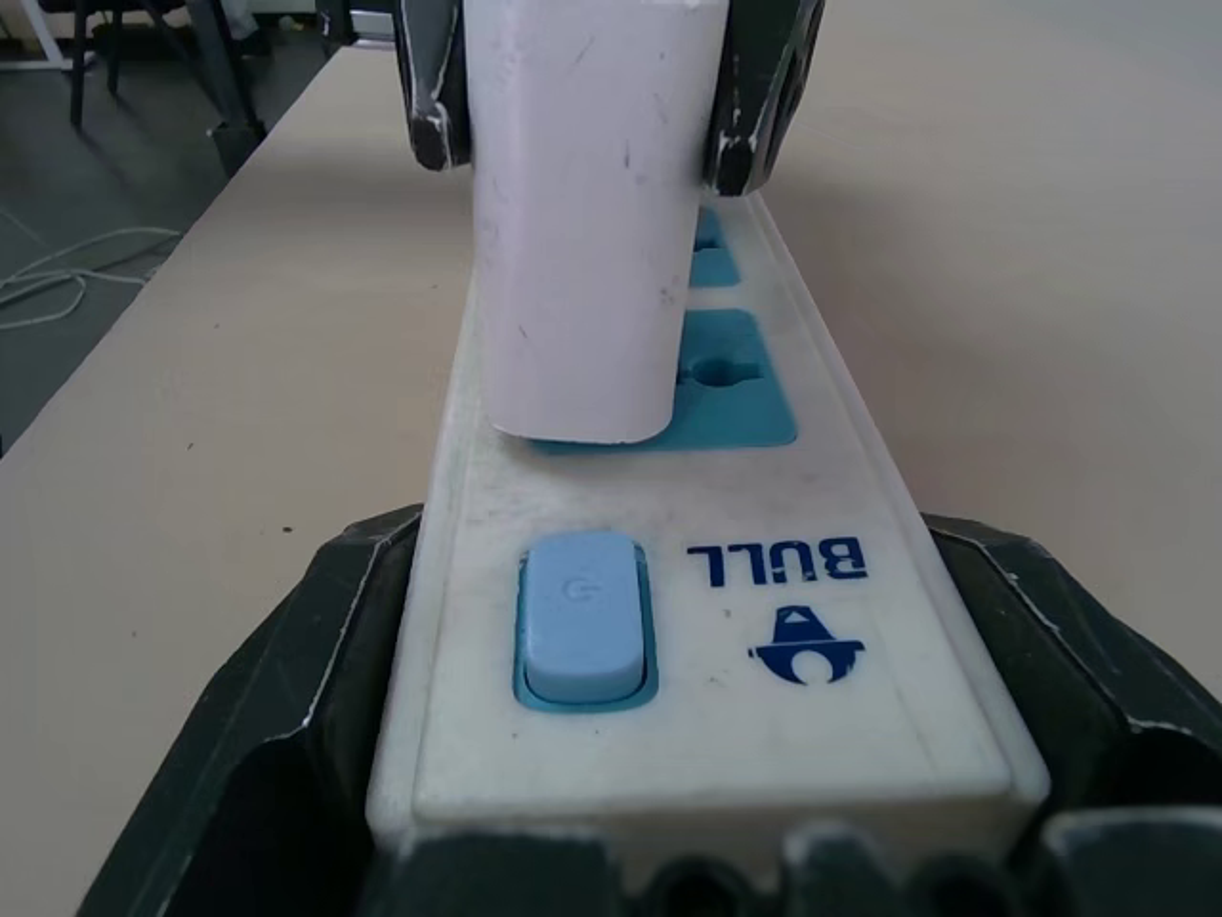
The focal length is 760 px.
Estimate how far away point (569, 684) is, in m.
0.066
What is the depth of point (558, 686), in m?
0.066
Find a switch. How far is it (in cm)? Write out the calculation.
Pixel: (583, 629)
Edge pixels: (522, 618), (642, 618)
Size in pixels = 642 - 522 = 120 px
Physical size ≈ 1.1 cm
Depth = focal length · physical size / size in pixels = 760 · 1.1 / 120 = 7.0 cm
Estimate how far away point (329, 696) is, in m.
0.063
